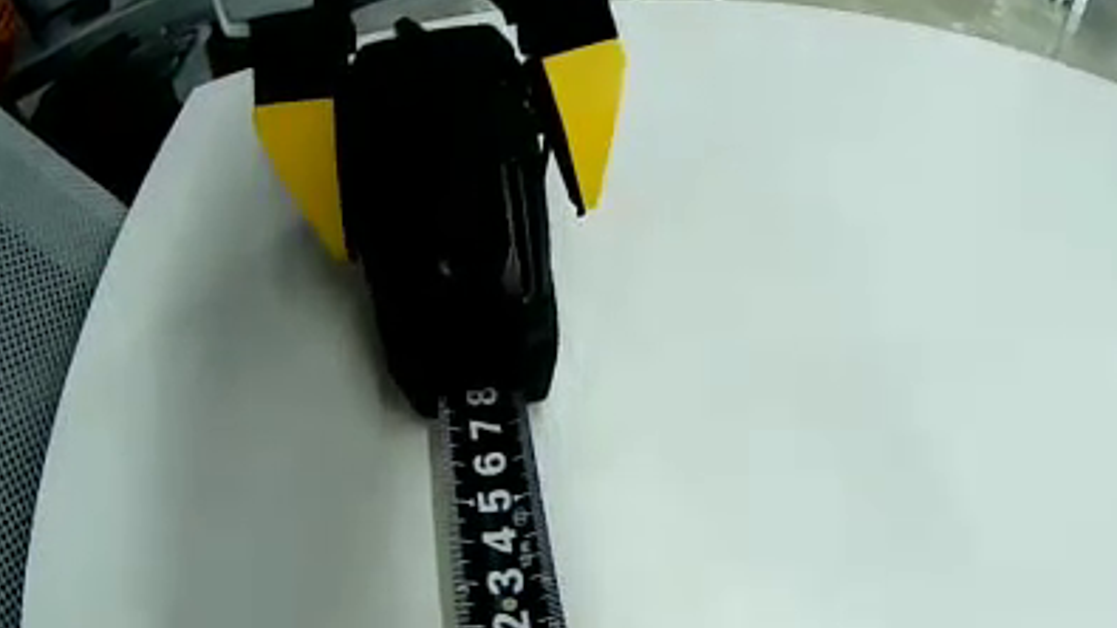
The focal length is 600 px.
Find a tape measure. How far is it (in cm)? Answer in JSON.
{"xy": [496, 527], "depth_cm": 13.7}
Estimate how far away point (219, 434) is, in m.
0.17
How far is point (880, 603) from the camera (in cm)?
13.4
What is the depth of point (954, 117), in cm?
24.3
